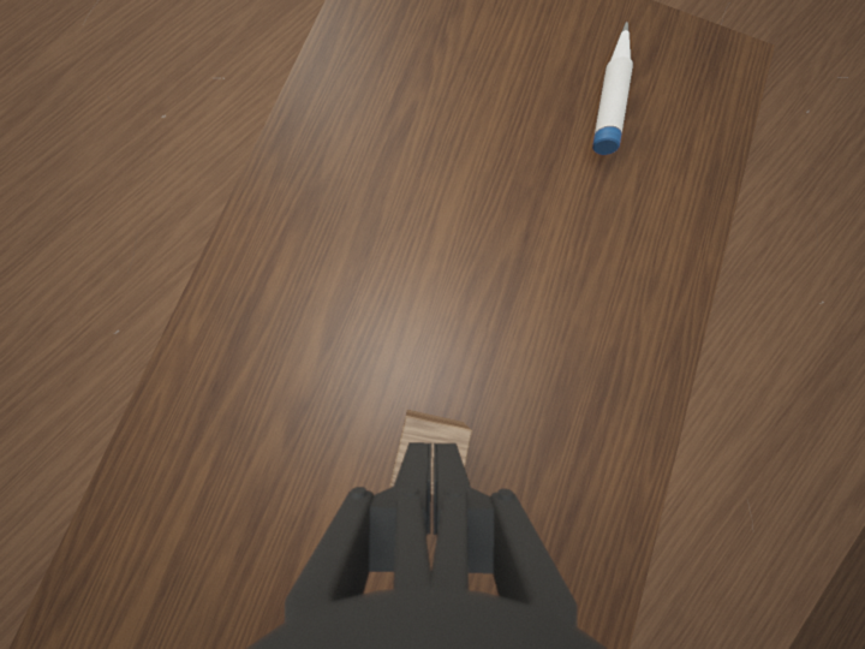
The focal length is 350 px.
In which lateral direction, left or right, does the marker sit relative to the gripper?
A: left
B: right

B: right

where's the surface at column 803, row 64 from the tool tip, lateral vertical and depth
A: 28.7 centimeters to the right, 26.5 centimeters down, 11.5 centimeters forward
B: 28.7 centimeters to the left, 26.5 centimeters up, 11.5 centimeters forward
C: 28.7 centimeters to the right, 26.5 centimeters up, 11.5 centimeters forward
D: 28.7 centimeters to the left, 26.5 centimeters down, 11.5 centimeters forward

C: 28.7 centimeters to the right, 26.5 centimeters up, 11.5 centimeters forward

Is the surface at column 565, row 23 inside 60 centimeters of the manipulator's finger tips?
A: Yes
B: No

A: Yes

